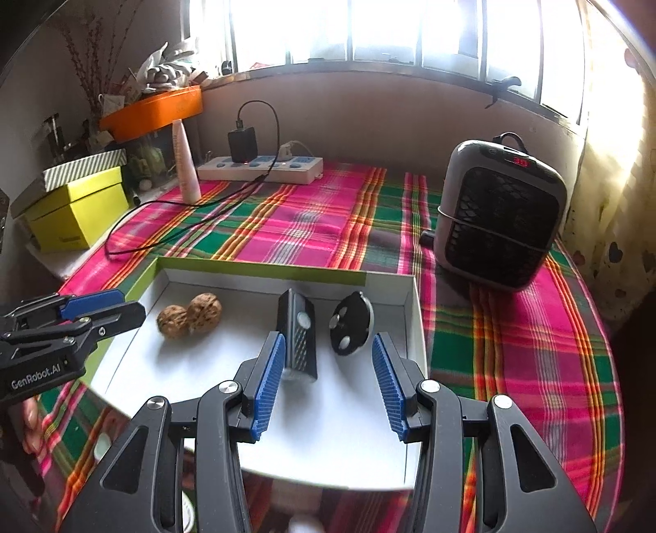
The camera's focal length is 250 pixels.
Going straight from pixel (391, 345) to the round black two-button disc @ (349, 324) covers 6.9 cm.
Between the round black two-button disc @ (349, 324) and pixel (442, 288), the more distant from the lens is pixel (442, 288).
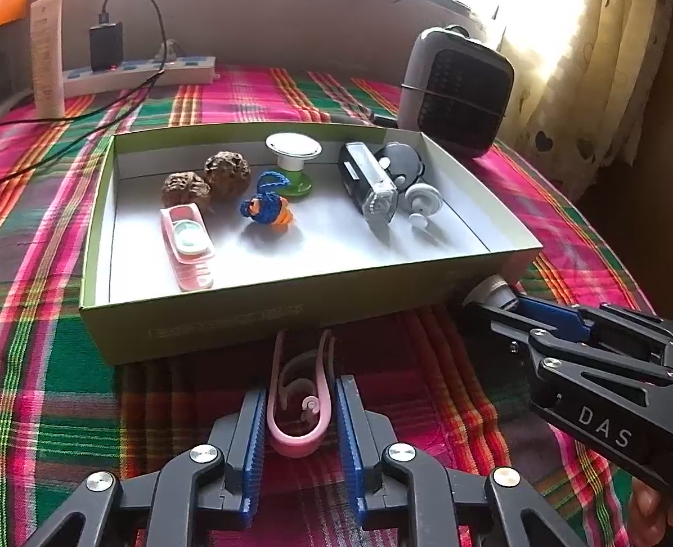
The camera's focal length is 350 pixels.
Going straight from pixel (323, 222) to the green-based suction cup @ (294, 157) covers 4.3 cm.
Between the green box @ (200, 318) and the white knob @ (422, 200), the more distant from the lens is the white knob.
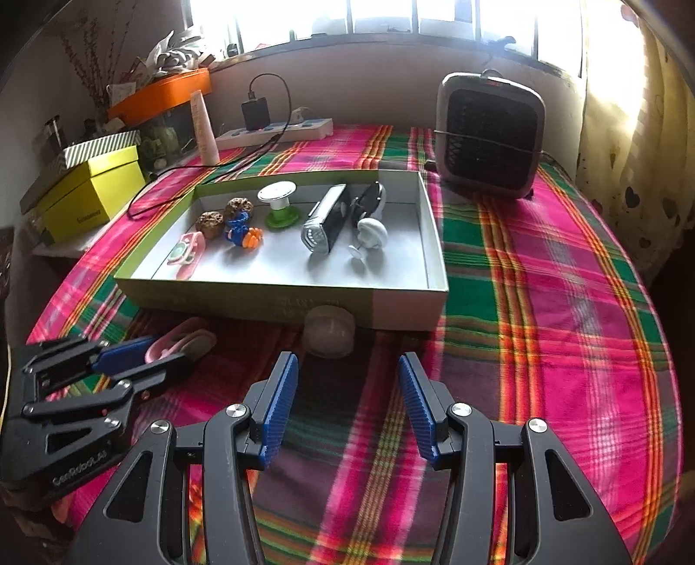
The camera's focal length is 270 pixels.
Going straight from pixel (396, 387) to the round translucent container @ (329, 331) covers 4.6 cm.
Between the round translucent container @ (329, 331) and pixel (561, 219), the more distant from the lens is pixel (561, 219).
